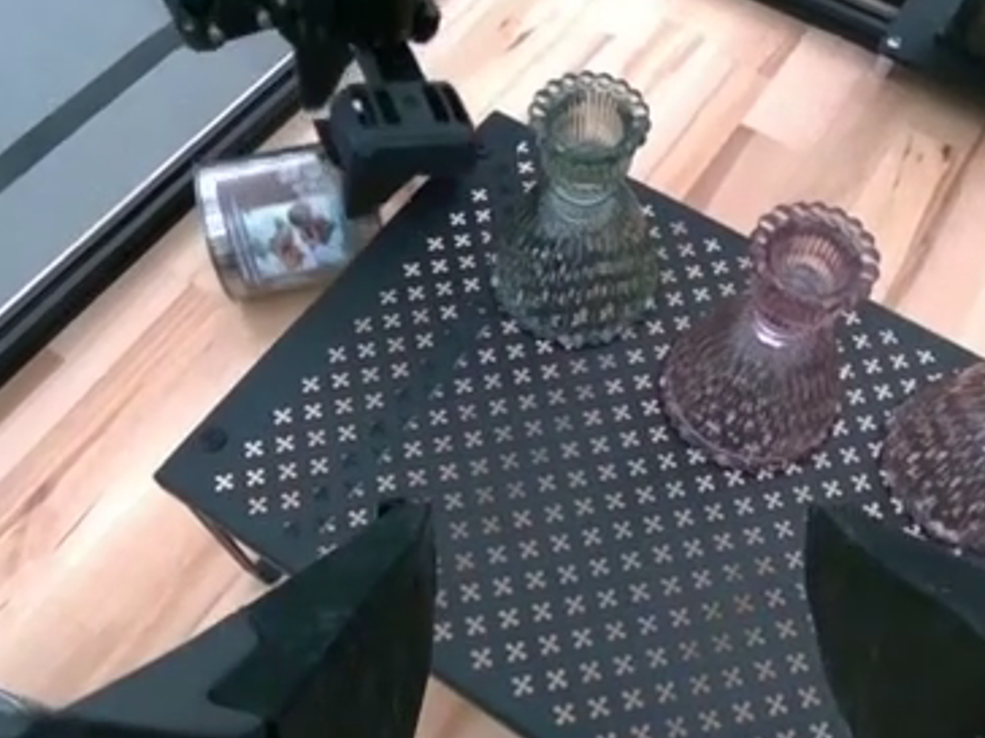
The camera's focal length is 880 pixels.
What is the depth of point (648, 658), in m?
0.29
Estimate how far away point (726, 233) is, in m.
0.37
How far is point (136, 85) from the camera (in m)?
1.82
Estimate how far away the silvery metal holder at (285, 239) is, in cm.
46.3
